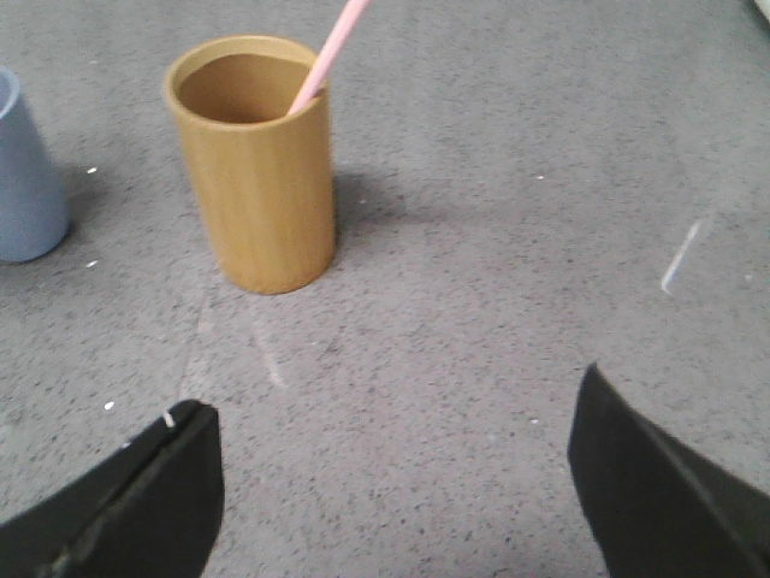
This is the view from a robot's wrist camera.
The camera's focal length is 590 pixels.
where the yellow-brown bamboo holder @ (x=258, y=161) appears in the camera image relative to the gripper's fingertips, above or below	Above
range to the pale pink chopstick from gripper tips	8.0 inches
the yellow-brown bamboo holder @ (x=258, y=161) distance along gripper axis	7.6 inches
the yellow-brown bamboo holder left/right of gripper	Left
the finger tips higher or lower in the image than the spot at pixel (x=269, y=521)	Higher
